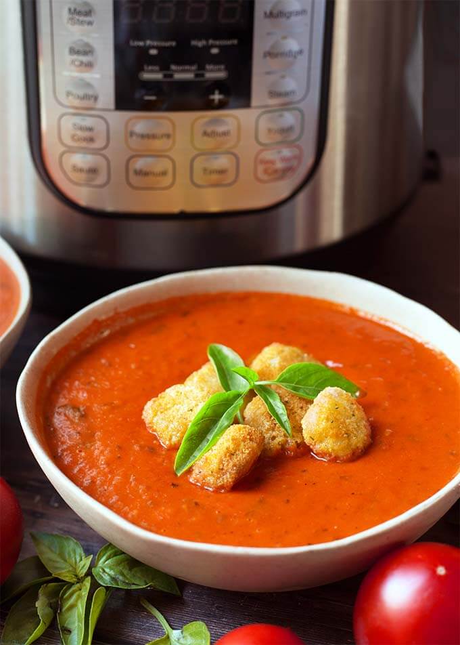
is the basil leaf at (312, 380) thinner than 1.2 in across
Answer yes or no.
Yes.
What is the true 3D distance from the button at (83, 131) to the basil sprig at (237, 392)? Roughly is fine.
6 in.
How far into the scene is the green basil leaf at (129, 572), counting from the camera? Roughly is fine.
19 in.
